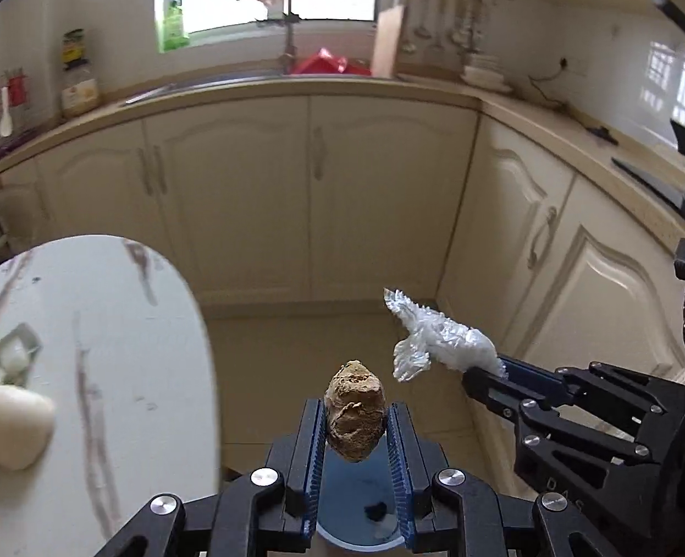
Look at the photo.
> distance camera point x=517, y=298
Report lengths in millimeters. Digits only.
709
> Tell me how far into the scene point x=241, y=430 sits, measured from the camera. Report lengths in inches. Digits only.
35.9
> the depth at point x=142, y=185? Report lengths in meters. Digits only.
0.873
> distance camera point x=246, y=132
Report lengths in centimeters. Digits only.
82.5
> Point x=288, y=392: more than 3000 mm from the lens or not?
No.
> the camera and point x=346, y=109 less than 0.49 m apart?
No.
